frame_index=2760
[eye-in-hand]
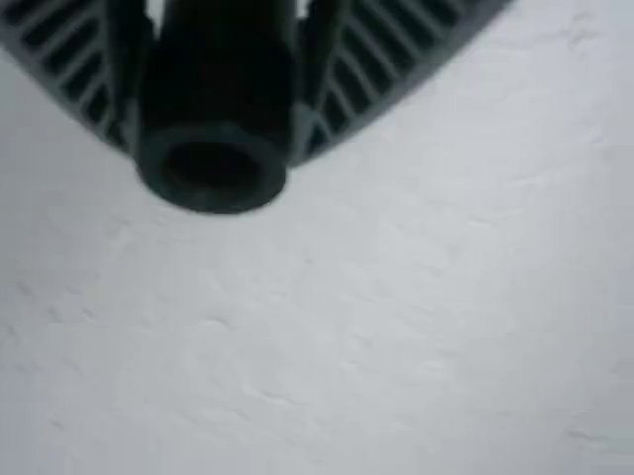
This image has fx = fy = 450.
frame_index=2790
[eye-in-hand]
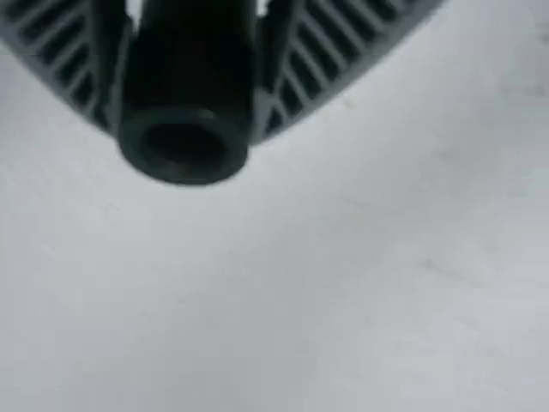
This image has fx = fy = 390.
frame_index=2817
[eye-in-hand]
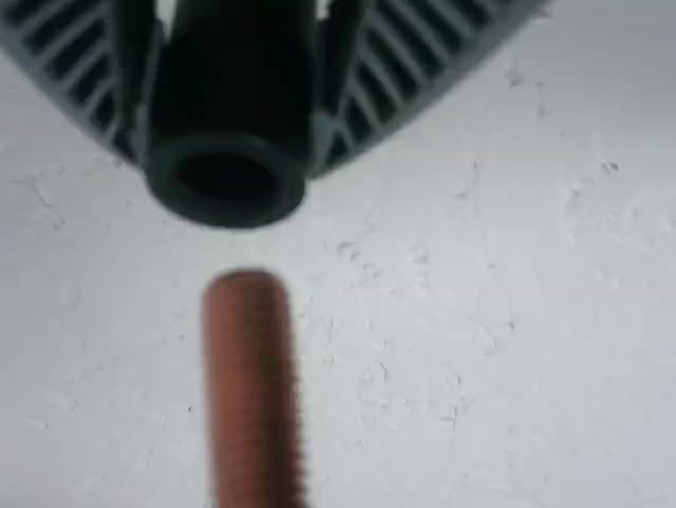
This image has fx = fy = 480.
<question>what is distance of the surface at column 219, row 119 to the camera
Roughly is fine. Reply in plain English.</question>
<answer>Its depth is about 70 mm.</answer>
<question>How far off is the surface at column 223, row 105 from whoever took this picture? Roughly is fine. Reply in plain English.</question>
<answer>That's 70 mm.</answer>
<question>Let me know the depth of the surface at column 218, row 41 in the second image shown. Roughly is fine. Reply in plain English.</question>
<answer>About 76 mm from the camera.</answer>
